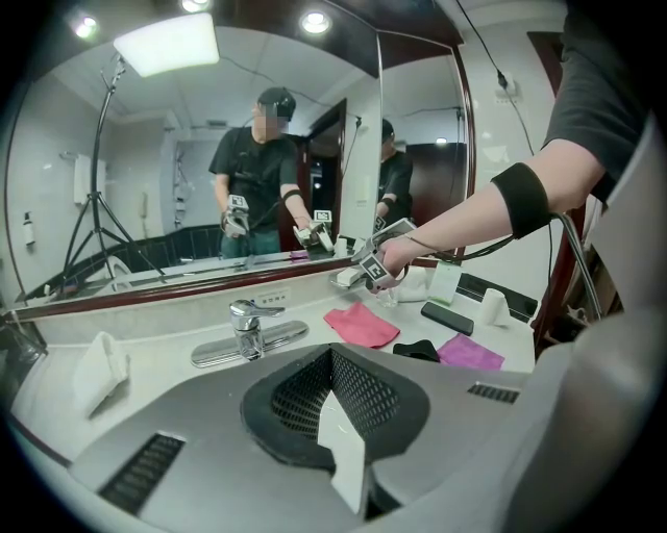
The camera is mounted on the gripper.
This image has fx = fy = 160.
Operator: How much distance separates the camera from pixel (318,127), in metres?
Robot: 1.222 m
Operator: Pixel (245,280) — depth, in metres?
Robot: 0.345 m
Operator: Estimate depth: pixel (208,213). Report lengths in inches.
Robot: 68.6 in
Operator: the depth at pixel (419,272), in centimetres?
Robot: 52.3 cm
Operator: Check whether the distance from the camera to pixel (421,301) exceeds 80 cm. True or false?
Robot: False
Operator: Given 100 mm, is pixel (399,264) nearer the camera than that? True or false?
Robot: False
